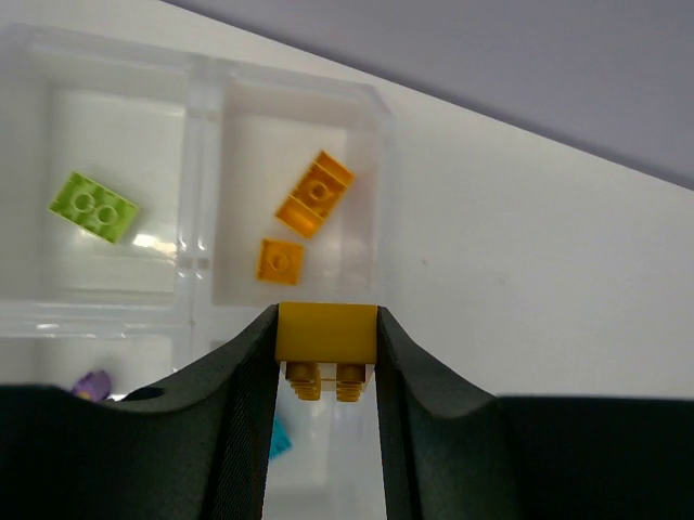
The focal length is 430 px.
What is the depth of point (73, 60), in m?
0.27
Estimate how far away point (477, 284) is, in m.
0.38
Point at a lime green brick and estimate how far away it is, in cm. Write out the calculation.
Location: (82, 203)
Edge pixels: (61, 190), (128, 226)
Span in the image = sqrt((128 - 61)^2 + (226 - 190)^2) = 76 px
Physical span ≈ 4.8 cm
Distance = focal length * physical span / span in the image = 430 * 4.8 / 76 = 27.2 cm
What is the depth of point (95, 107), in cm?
30.0
